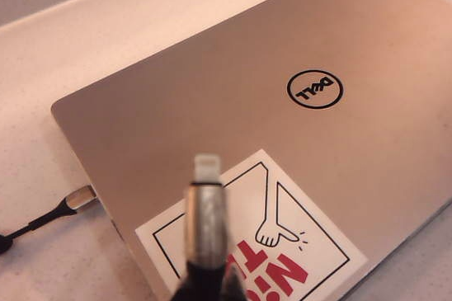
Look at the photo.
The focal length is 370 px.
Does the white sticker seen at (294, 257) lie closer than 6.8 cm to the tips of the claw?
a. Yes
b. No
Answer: b.
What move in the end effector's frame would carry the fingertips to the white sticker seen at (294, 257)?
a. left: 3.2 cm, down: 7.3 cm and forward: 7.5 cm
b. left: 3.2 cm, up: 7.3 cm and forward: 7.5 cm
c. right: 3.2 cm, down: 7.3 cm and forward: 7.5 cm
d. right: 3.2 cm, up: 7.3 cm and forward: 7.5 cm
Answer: c.
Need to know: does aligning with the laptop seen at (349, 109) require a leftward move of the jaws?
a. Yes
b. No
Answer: b.
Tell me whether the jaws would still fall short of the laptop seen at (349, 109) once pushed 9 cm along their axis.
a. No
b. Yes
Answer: b.
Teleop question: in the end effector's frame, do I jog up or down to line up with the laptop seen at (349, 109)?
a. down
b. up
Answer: a.
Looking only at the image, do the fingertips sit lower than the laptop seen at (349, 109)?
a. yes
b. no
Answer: a.
